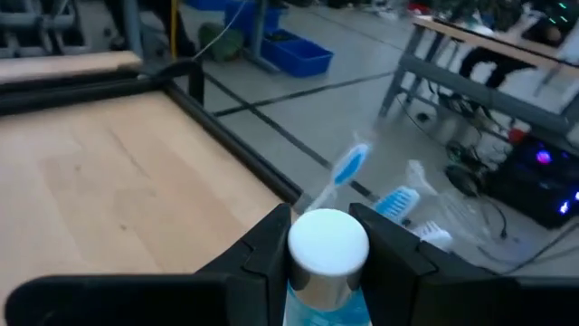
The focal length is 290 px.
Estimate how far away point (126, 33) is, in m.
2.12
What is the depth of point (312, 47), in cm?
305.6
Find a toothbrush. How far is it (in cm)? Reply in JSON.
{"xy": [396, 204], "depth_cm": 16.7}
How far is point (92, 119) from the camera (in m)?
0.42
